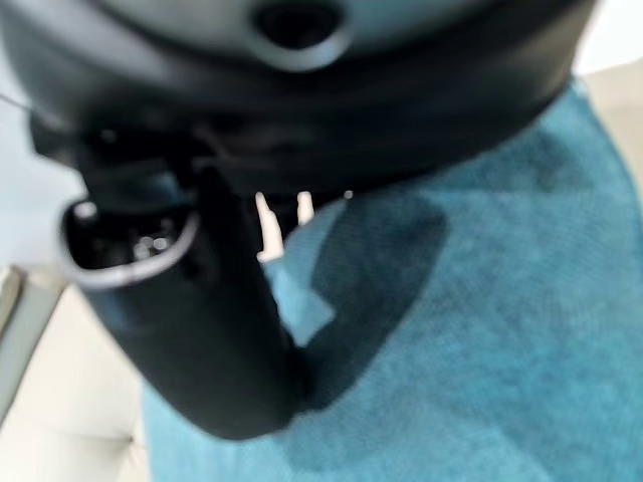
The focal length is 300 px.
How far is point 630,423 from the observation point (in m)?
0.073

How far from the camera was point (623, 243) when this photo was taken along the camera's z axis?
0.082m

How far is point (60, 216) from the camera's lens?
2.37 inches

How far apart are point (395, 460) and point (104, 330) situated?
81 millimetres

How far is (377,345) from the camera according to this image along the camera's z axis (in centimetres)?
8.8

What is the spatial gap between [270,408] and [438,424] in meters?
0.046

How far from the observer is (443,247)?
85 mm

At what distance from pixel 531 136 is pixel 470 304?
0.049 meters

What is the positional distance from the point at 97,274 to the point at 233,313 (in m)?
0.026

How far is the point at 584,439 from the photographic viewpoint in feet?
0.246

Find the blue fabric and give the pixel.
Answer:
[502, 330]

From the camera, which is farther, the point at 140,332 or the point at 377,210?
the point at 377,210

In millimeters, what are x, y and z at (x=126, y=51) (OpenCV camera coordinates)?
(-26, -27, 41)

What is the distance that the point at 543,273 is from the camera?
0.260ft

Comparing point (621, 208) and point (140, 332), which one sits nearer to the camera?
point (140, 332)

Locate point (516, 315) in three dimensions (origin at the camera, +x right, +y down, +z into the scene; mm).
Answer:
(51, 17, 79)

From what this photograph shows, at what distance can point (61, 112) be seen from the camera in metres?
0.049
